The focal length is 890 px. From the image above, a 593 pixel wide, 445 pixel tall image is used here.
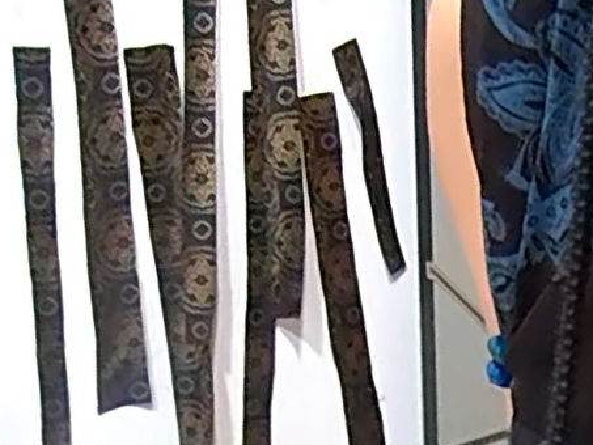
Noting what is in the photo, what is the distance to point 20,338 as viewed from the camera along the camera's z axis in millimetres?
780

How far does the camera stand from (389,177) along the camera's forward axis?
0.947 meters

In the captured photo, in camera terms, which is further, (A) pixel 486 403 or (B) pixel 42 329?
(A) pixel 486 403

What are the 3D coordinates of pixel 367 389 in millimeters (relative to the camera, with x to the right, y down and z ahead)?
(78, 184, 986)

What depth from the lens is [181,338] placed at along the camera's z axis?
851 mm

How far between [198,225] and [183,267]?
0.042 metres

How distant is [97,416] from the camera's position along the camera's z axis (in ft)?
2.714

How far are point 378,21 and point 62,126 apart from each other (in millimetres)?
345

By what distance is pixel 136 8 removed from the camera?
2.589 ft

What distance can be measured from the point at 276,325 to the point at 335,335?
7.9 cm

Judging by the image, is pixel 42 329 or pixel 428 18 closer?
pixel 42 329

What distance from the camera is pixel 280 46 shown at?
85.9 cm

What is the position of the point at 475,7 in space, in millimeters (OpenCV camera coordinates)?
(53, -64, 263)

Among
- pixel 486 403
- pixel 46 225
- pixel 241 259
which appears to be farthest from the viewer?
pixel 486 403

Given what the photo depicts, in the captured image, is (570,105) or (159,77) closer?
(570,105)

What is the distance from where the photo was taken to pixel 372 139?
0.933 meters

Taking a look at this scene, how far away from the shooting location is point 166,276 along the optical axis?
2.753 ft

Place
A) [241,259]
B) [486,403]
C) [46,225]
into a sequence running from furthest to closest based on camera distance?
[486,403] > [241,259] > [46,225]

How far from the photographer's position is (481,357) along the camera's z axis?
38.40 inches

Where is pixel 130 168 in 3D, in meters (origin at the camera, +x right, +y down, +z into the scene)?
(-0.151, -0.049, 0.806)

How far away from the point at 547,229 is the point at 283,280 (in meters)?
0.653

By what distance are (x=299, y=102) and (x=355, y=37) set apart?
0.311 ft

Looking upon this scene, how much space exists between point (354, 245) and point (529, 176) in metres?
0.691
